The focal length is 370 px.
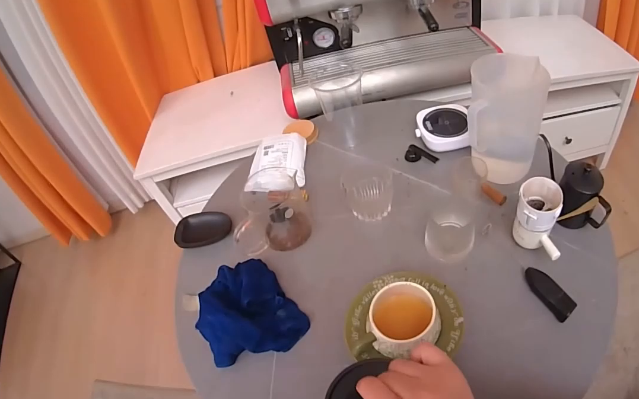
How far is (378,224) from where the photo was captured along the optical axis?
2.002 feet

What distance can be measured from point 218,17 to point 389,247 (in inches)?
40.21

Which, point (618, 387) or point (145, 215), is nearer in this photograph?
point (618, 387)

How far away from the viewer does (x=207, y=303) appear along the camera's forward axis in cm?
50.6

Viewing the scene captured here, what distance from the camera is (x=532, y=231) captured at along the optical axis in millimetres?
475

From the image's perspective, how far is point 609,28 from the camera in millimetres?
1066

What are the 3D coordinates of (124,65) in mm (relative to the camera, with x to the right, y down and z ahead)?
(-666, -446, 1057)

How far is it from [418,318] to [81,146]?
4.944ft

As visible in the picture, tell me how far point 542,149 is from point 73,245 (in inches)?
78.99

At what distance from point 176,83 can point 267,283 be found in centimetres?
101.3

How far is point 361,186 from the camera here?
2.138 feet

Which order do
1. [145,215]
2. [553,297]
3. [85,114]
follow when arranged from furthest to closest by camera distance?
[145,215], [85,114], [553,297]

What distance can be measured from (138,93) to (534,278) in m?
1.272

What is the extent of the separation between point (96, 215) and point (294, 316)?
1551 millimetres

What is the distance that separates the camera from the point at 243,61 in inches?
50.41

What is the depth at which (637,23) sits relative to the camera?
1008 millimetres

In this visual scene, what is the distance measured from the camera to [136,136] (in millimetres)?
1267

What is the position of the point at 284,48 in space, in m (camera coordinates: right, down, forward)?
(-0.103, -0.423, 0.966)

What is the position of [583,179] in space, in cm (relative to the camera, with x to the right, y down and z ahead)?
(40.3, -3.0, 45.7)

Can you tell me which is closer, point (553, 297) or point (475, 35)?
point (553, 297)

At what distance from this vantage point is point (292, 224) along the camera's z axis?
0.640 m

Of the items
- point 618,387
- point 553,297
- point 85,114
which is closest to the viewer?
point 553,297

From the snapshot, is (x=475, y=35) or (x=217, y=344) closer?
(x=217, y=344)
